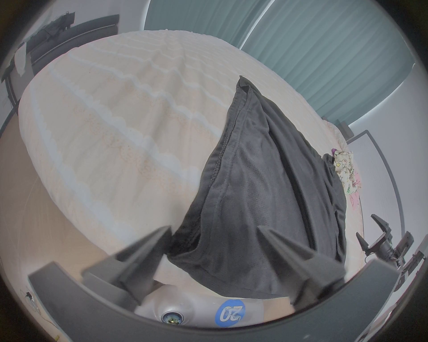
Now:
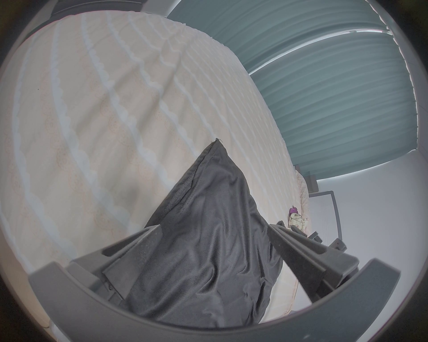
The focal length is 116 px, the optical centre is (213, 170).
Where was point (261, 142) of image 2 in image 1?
[275, 90]
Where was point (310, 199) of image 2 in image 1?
[349, 145]
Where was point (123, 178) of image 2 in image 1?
[180, 94]
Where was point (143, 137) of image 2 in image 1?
[185, 78]
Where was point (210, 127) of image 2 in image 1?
[227, 76]
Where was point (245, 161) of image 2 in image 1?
[267, 98]
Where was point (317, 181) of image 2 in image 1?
[349, 126]
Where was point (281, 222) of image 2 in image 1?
[327, 154]
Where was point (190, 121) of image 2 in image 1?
[211, 73]
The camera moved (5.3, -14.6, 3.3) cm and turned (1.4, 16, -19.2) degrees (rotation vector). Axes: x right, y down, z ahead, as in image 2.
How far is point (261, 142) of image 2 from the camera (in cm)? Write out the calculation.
Same point in image 1: (275, 90)
Lens distortion: too large to triangulate
Estimated depth: about 48.5 cm
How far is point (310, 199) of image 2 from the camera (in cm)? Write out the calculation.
Same point in image 1: (349, 145)
Lens distortion: too large to triangulate
Estimated depth: about 127.5 cm
